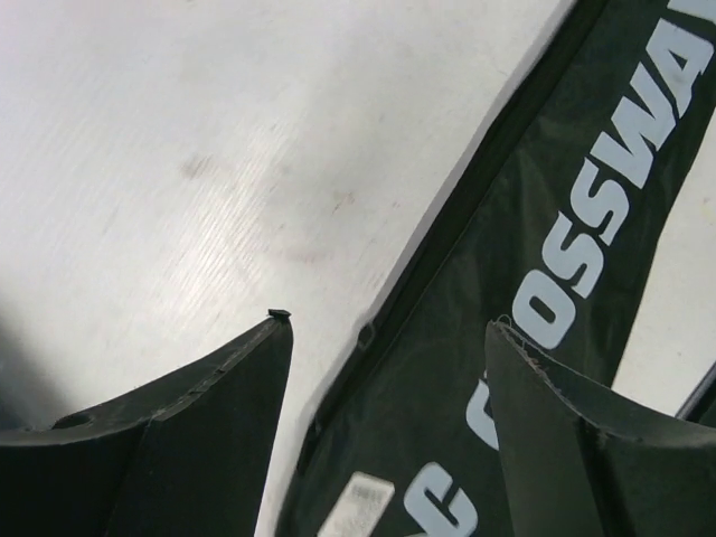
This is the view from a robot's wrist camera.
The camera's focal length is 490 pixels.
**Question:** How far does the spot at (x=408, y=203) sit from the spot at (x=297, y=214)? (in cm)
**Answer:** Straight line: 7.8 centimeters.

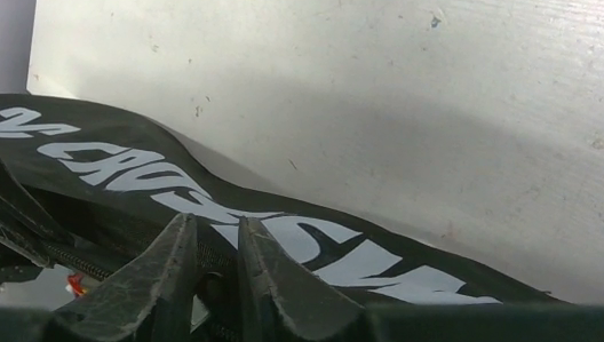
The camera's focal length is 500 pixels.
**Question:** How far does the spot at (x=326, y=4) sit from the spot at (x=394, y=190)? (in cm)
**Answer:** Straight line: 12.0 centimeters.

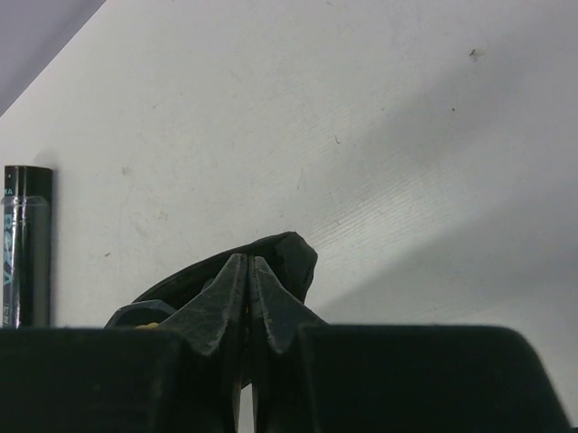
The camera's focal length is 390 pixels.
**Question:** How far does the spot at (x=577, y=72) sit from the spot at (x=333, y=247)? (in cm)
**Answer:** Straight line: 25.4 centimeters.

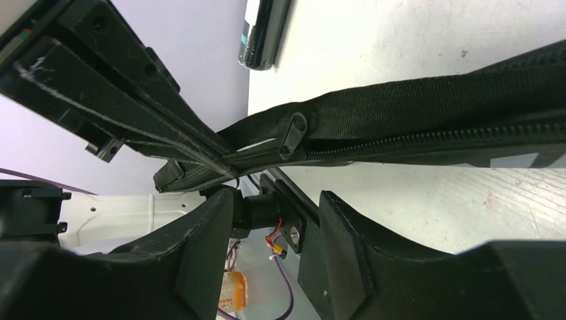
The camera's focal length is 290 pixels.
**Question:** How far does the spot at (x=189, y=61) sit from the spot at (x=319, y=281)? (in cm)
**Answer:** Straight line: 53.5 centimeters.

